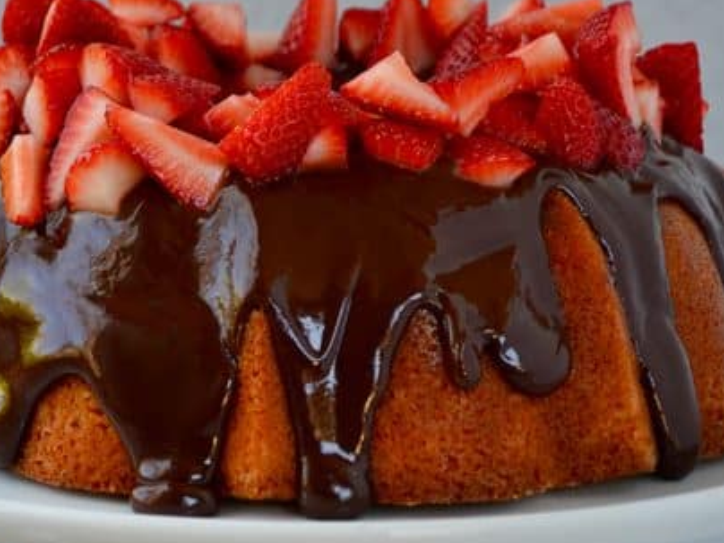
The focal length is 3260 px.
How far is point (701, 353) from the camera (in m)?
0.859
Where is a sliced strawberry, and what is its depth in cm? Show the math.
Location: (610, 58)
Edges: (604, 8), (619, 115)
Size in the image = √((619 − 604)² + (115 − 8)²) = 108 px
Real size ≈ 2.9 cm
Depth = focal length × real size / size in the image = 3260 × 2.9 / 108 = 87.5 cm
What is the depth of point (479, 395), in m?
0.816
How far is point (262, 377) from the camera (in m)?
0.812
